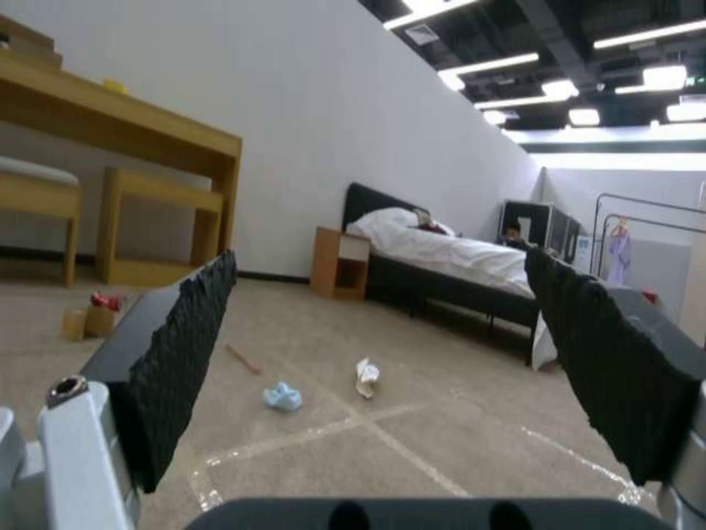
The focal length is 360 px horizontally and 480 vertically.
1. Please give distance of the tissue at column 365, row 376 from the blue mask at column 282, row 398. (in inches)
15 inches
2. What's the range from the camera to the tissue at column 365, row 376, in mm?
1337 millimetres
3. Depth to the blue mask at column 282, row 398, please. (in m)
1.07 metres
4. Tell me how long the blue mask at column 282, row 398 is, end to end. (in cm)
12 centimetres
